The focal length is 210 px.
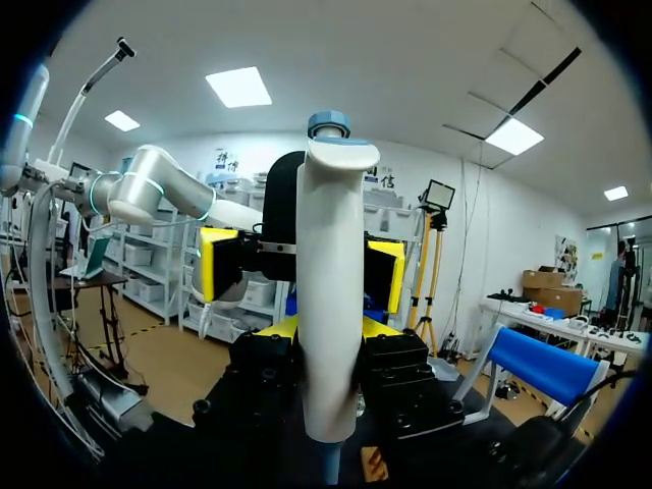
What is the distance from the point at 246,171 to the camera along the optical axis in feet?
8.241

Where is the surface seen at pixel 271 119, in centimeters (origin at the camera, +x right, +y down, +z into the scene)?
(-72.4, -145.7, 229.3)

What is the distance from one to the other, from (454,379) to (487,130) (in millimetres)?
2433

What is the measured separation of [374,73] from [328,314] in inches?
77.85

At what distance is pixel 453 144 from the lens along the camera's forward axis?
2.167 m

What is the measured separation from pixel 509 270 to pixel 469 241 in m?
0.928

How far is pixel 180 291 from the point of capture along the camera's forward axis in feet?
6.175

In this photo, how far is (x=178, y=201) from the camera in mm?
450

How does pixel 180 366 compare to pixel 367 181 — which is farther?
pixel 367 181

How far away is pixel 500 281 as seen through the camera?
2.277 metres

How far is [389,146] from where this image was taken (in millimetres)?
2474

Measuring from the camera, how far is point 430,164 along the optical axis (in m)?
2.442

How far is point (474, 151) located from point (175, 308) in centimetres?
423.7

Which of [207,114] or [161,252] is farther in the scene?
[161,252]

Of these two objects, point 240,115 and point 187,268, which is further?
point 240,115

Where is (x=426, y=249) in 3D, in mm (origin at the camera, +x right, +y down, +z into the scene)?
(808, 92, 1685)

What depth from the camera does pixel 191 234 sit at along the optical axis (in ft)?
7.083
